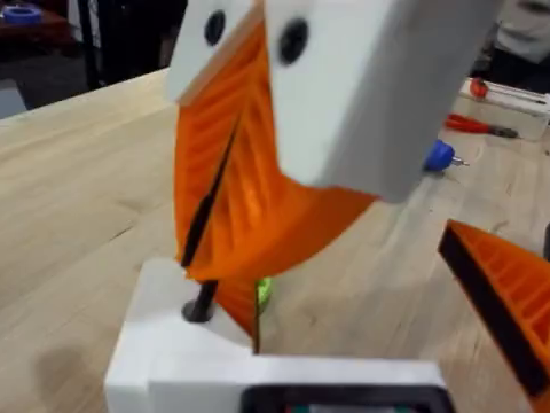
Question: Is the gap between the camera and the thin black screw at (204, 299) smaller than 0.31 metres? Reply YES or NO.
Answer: YES

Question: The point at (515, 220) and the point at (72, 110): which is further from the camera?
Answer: Farther: the point at (72, 110)

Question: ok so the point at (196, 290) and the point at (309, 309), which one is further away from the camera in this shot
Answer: The farther one is the point at (309, 309).

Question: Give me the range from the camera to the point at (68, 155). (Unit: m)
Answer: I'd say 0.516 metres.

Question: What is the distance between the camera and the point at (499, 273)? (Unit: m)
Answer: Close to 0.112 metres.

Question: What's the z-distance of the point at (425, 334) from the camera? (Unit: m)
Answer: That's 0.363 metres.

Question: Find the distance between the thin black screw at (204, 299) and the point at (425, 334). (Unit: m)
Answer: It comes to 0.293 metres.

